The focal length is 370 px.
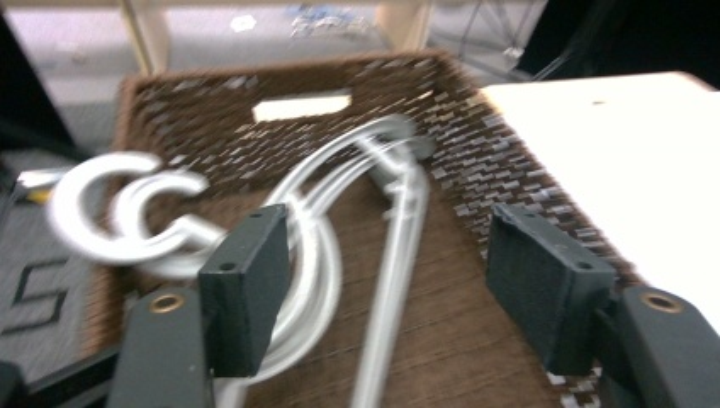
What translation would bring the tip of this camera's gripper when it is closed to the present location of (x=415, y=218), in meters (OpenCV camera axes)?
(0.040, 0.005, 0.219)

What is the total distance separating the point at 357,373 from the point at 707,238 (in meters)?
0.390

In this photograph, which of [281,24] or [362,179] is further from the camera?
[281,24]

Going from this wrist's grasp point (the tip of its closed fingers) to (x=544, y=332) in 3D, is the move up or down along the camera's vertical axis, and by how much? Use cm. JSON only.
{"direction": "down", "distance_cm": 1.9}

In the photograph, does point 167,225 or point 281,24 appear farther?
point 281,24

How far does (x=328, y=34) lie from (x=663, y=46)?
1.495 meters

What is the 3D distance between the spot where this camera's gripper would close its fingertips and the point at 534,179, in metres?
0.168

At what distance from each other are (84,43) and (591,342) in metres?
2.261

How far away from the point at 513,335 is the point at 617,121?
39.5 cm

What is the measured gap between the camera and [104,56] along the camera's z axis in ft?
5.458

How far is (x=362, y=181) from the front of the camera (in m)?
0.373

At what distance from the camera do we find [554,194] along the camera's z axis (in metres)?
0.228

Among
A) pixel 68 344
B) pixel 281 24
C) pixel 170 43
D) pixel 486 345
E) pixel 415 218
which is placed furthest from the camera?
pixel 281 24

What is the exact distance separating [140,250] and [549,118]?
0.505 metres

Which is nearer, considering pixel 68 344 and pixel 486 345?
pixel 486 345

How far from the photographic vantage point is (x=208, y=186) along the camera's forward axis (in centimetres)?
34.3

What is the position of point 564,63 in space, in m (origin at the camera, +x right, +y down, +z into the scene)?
(0.807, -0.554, 1.442)

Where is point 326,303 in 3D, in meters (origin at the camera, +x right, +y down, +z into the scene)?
(-0.022, 0.065, 0.241)

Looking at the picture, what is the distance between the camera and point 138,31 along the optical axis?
1.358 m

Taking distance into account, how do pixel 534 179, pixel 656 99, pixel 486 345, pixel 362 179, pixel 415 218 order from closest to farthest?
pixel 534 179 < pixel 486 345 < pixel 415 218 < pixel 362 179 < pixel 656 99

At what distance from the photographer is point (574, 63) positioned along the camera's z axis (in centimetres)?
142.2

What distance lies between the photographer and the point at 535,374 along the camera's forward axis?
0.261 meters

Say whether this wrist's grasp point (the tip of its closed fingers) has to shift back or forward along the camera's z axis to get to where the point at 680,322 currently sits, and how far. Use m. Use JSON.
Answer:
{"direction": "back", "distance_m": 0.055}

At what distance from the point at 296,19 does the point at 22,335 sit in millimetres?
1892

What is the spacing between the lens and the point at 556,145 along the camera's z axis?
0.458m

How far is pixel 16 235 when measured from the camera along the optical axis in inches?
39.35

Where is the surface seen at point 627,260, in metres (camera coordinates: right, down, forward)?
(0.141, 0.030, 0.193)
